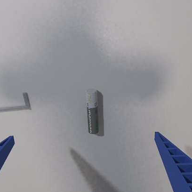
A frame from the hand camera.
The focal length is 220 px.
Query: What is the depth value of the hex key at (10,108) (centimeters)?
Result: The depth is 21.1 cm.
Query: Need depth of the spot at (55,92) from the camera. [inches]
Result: 8.2 in.
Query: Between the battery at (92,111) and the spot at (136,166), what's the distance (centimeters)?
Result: Looks like 8.9 cm.
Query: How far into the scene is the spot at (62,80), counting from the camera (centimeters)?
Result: Roughly 20.4 cm from the viewpoint.
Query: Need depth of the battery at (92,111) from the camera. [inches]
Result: It's roughly 8.1 in from the lens.
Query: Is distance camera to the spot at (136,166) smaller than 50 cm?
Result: yes
